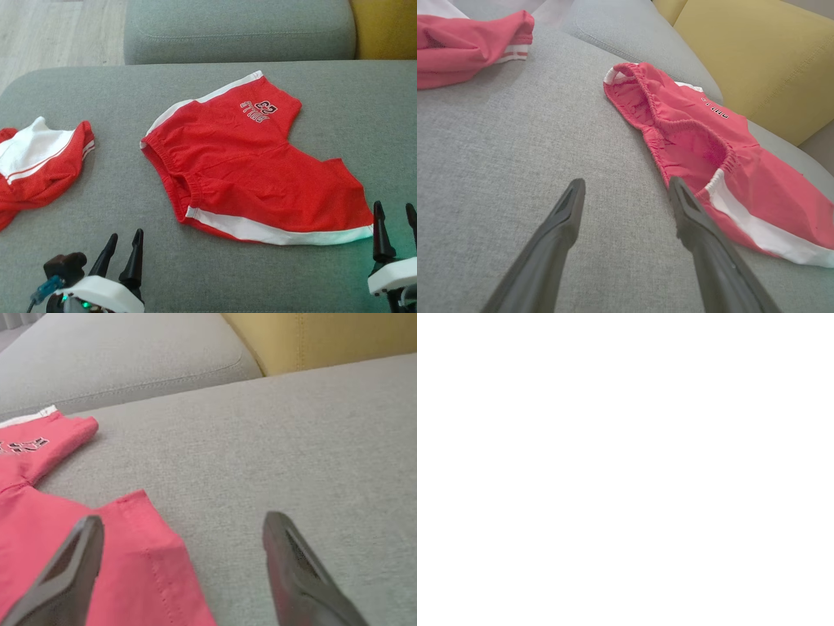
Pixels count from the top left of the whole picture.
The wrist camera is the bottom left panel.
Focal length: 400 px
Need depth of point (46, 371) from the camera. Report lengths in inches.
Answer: 26.1 in
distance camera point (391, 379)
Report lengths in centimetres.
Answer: 37.8 cm
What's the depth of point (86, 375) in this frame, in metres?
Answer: 0.633 m
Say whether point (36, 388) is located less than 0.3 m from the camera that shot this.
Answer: no
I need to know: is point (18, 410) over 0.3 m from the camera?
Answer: yes
